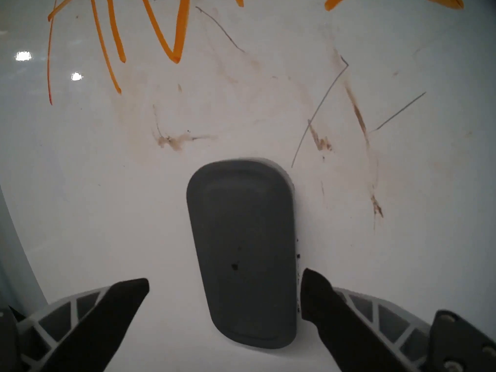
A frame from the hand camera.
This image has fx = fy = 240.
Looking at the picture, would you say the dark grey eraser is left or right of the whiteboard at pixel 83,185?
right

Judging by the image, which way, down or up, should the whiteboard at pixel 83,185 go to reach the dark grey eraser?
down

Quick one: the dark grey eraser wider than 3 inches?
No.

Would carrying the dark grey eraser to the whiteboard at pixel 83,185 move it farther from the camera or closer to the camera?
farther

